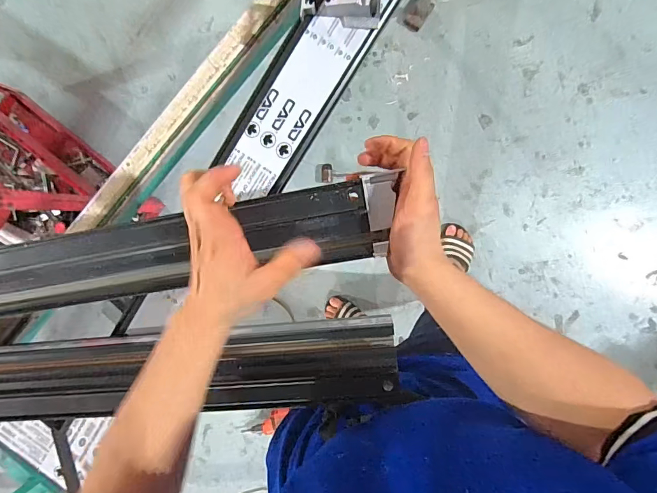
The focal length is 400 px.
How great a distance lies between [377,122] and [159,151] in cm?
97.2

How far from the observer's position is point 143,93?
1.421 m

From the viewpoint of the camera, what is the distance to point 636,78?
52.09 inches

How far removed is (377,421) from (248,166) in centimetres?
31.2

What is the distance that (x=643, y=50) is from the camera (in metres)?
1.315

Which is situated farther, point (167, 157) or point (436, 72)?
point (436, 72)

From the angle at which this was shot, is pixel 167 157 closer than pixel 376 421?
No

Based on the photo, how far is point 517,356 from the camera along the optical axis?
14.02 inches

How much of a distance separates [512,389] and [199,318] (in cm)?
29.1

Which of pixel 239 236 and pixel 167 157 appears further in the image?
pixel 167 157

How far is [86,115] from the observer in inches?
55.41

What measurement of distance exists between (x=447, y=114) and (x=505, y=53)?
0.278m

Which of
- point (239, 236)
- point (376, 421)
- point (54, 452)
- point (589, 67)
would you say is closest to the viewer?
point (239, 236)

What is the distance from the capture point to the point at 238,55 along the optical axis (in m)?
0.509

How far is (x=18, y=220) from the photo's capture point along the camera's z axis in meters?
1.025

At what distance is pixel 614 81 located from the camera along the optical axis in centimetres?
132.3

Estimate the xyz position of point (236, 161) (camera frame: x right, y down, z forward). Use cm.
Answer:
(-10.5, -9.6, 45.0)

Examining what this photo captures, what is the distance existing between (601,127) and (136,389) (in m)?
1.528

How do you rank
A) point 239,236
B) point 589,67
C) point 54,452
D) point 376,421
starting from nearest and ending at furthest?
point 239,236
point 376,421
point 54,452
point 589,67

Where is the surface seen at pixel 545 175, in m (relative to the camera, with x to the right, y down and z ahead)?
(0.719, -0.238, 1.352)

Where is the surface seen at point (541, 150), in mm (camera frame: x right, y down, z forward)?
(705, -318, 1350)

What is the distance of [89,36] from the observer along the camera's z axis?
1355 millimetres

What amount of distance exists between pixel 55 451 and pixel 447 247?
113.0 cm
